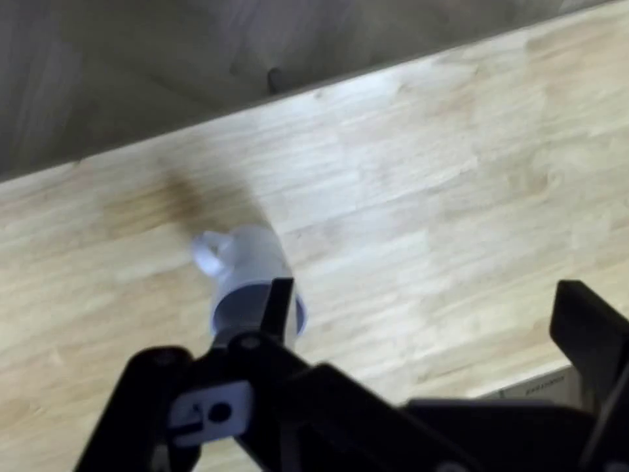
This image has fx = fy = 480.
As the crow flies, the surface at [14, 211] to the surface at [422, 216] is 0.416m.
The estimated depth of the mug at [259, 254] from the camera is 0.444m.
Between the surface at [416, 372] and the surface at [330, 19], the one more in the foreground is the surface at [416, 372].
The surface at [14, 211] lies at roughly 0.467m from the camera.
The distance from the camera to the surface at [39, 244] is 0.487m.
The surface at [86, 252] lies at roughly 0.499m from the camera.
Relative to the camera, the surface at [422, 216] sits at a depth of 0.548m.
